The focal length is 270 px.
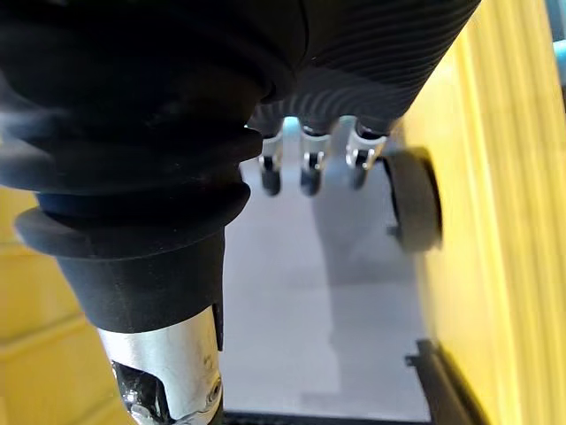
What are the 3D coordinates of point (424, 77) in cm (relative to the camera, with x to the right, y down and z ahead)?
(4.8, -4.7, 8.6)

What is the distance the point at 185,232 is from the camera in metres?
0.064

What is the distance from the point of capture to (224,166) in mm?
64

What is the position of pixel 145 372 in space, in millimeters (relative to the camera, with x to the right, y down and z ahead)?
(-41, 47, 84)

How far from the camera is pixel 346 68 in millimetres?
79

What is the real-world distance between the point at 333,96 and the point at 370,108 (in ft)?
0.057

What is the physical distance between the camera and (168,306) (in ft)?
0.257

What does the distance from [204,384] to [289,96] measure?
9.7 cm

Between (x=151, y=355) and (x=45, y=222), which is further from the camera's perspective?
(x=151, y=355)

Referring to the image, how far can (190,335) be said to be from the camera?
0.278ft

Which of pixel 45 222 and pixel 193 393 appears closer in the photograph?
pixel 45 222

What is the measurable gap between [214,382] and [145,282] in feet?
0.159

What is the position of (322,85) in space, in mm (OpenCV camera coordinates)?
(15, -44, 86)

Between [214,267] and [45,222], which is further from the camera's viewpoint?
[214,267]

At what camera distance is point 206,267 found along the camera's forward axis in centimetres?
7.9

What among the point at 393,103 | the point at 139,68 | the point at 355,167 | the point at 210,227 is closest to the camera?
the point at 139,68

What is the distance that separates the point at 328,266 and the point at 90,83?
1.936ft

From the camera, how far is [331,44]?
0.069 meters

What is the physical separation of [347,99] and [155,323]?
9.7 centimetres

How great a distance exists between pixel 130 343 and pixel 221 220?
5.0 cm

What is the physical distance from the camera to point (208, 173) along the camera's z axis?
6.3cm

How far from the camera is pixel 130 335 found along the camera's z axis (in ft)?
0.267

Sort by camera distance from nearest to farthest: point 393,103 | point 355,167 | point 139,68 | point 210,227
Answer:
point 139,68 → point 210,227 → point 393,103 → point 355,167
